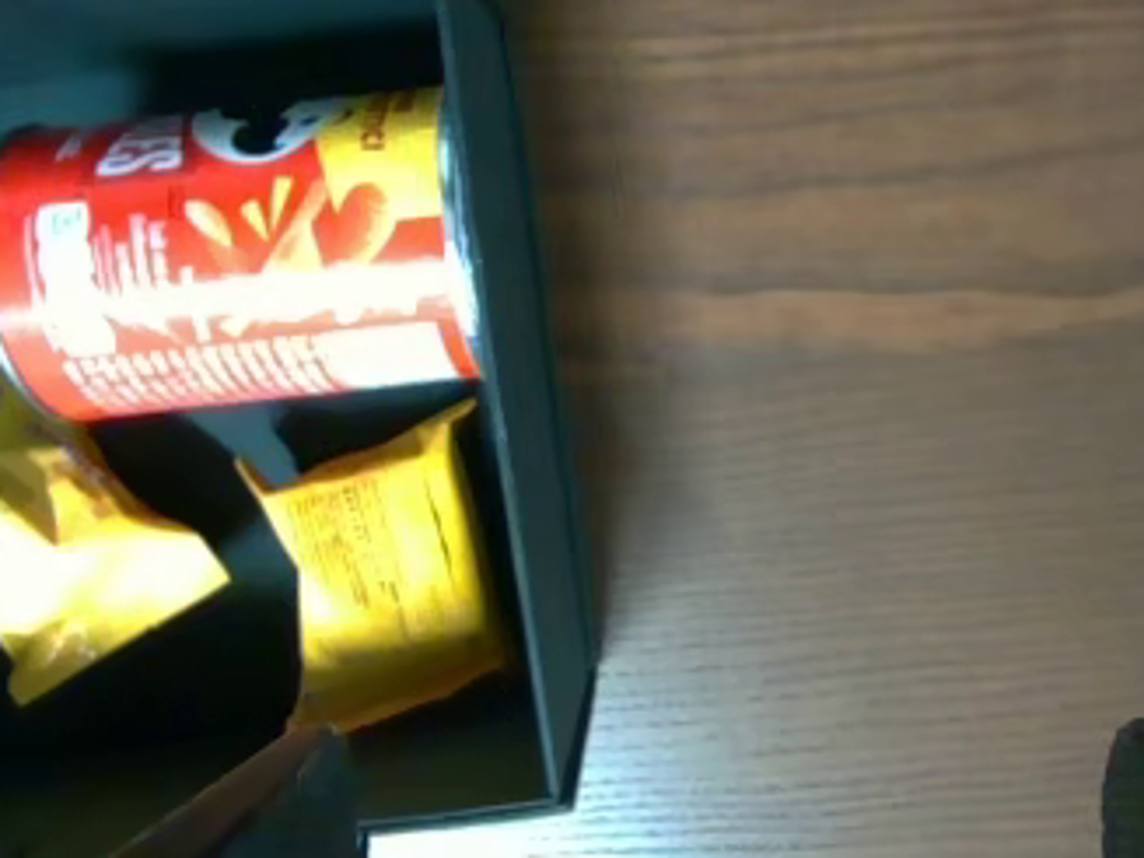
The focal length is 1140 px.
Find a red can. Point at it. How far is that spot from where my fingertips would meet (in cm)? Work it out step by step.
Where the fingertips would meet: at (712, 810), depth ≈ 9.5 cm
Red can: at (215, 253), depth ≈ 23.1 cm
Ahead = object depth − fingertip depth = 23.1 − 9.5 = 13.6 cm
Right of the fingertips ≈ -10.2 cm
Down from the fingertips ≈ -6.3 cm
Distance = √(ahead² + right² + down²) = √(13.6² + (-10.2)² + (-6.3)²) = 18.1 cm
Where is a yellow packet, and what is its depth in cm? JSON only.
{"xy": [75, 569], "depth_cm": 26.8}
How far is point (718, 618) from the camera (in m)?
0.316
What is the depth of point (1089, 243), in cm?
30.9
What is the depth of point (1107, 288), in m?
0.310
